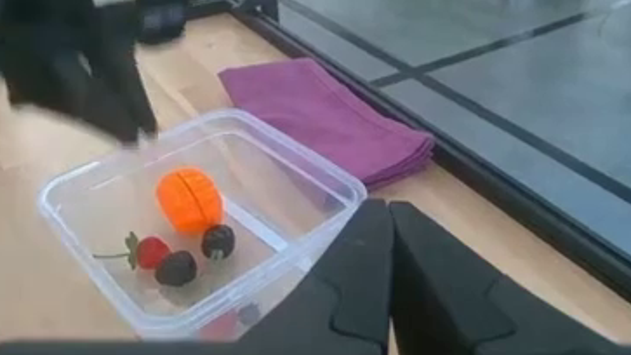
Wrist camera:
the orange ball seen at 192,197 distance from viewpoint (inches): 16.4
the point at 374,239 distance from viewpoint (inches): 3.4
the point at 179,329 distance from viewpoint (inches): 11.6
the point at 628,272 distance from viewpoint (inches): 15.4
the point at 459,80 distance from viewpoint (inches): 96.4
